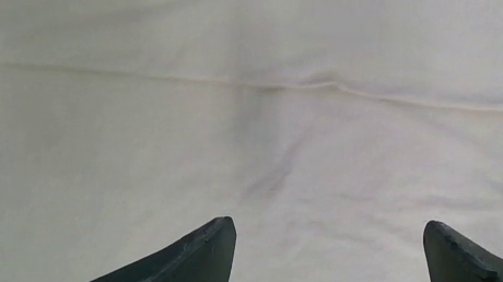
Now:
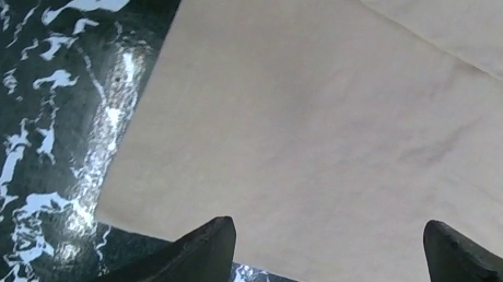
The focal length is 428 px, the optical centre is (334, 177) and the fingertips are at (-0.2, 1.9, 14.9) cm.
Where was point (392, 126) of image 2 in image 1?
[217, 173]
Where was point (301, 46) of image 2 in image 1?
[88, 137]
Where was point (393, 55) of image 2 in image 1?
[185, 108]
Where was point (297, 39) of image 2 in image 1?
[82, 132]
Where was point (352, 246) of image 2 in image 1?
out of view
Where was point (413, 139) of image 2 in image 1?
[246, 177]
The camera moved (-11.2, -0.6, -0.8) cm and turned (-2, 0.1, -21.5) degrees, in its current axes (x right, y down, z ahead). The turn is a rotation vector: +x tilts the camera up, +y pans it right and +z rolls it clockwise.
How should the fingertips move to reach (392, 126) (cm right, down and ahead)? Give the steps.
Same point in image 1: (217, 173)
Lens distortion: small
Corrected for the turn = (217, 173) rotated by (2, -0.1, 21.5) degrees = (228, 115)
Shift in x = 228 - 392 = -164 px
Pixels from centre = 228 - 334 = -106 px
Depth = (focal length * move right - pixels from centre * move ahead) / shift = (428 * (-11.2) - (-106) * (-0.8)) / (-164) = (-4793.6 - 84.8) / (-164) = -4878.4 / (-164) = 29.7 cm
Right of the camera = (x - centre x) * depth / focal length = (392 - 334) * 29.7 / 428 = 4.0 cm
Down from the camera = (y - centre y) * depth / focal length = (126 - 177) * 29.7 / 428 = -3.5 cm
Offset = (right, down, depth) - fingertips = (4.0, -3.5, 29.7) - (-0.2, 1.9, 14.9) = (4.2, -5.4, 14.8) cm
Is that point where the fingertips would close? no
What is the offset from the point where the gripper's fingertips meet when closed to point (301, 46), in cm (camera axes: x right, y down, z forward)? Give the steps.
Same point in image 1: (88, 137)
Lens distortion: small
Corrected for the turn = (88, 137) rotated by (2, -0.1, 21.5) degrees = (120, 34)
Shift in x = 120 - 301 = -181 px
Pixels from centre = 120 - 334 = -214 px
Depth = (focal length * move right - pixels from centre * move ahead) / shift = (428 * (-11.2) - (-214) * (-0.8)) / (-181) = (-4793.6 - 171.2) / (-181) = -4964.8 / (-181) = 27.4 cm
Right of the camera = (x - centre x) * depth / focal length = (301 - 334) * 27.4 / 428 = -2.1 cm
Down from the camera = (y - centre y) * depth / focal length = (46 - 177) * 27.4 / 428 = -8.4 cm
Offset = (right, down, depth) - fingertips = (-2.1, -8.4, 27.4) - (-0.2, 1.9, 14.9) = (-1.9, -10.3, 12.5) cm
Is that point where the fingertips would close? no
